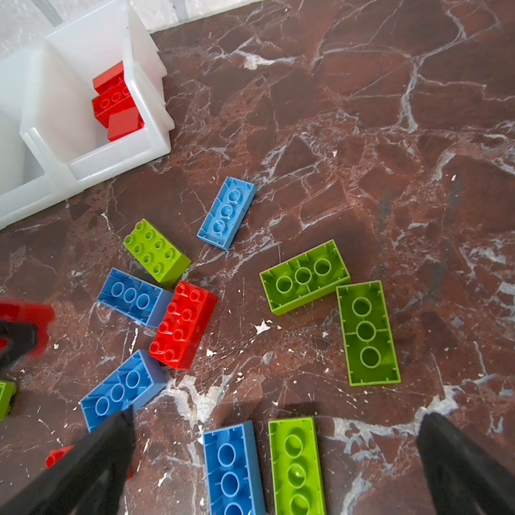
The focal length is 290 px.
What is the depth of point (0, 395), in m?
0.281
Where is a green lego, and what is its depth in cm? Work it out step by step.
Pixel: (295, 464)
Edge pixels: (271, 470), (319, 465)
Span in pixels = √((319 - 271)² + (470 - 465)²) = 48 px
Physical span ≈ 3.3 cm
Depth = focal length · physical span / span in pixels = 290 · 3.3 / 48 = 19.9 cm
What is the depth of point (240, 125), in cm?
32.0
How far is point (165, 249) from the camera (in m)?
0.271
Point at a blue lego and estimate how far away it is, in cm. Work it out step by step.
Pixel: (231, 468)
Edge pixels: (206, 475), (258, 467)
Span in pixels = √((258 - 206)² + (475 - 467)²) = 53 px
Physical span ≈ 3.6 cm
Depth = focal length · physical span / span in pixels = 290 · 3.6 / 53 = 19.7 cm
